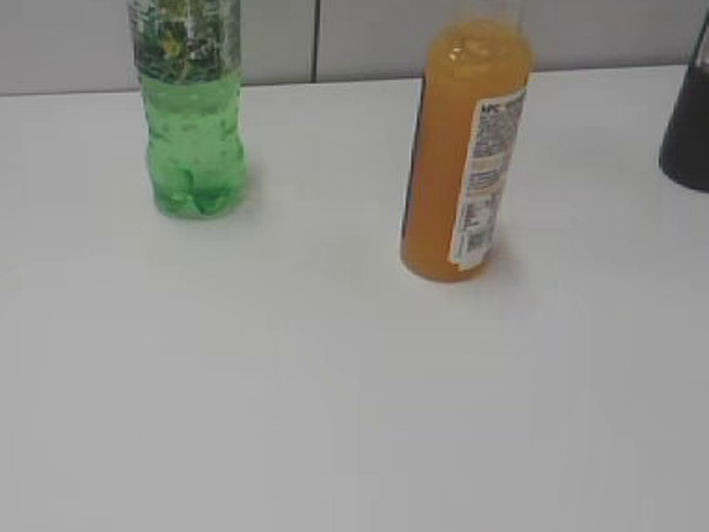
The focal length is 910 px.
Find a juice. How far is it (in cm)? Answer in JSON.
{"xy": [188, 84], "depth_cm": 49.4}
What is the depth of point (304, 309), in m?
0.50
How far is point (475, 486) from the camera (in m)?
0.42
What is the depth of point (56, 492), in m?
0.41
